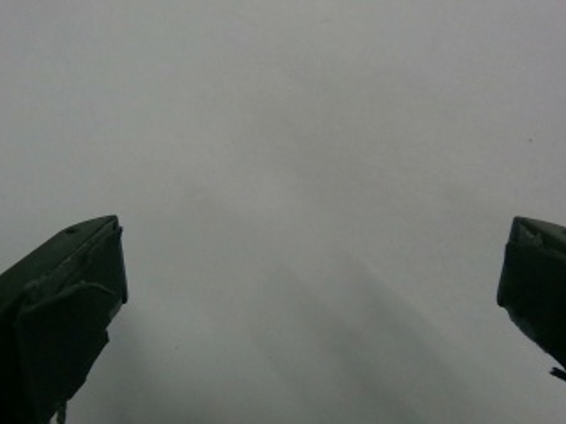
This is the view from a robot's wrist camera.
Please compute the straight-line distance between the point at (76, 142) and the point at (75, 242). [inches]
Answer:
4.3
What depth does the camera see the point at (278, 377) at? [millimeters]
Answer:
132
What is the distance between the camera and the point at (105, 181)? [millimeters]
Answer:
158
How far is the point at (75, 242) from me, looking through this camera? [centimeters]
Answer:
7.3
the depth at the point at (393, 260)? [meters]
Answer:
0.145
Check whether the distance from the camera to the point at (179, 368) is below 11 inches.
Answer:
yes
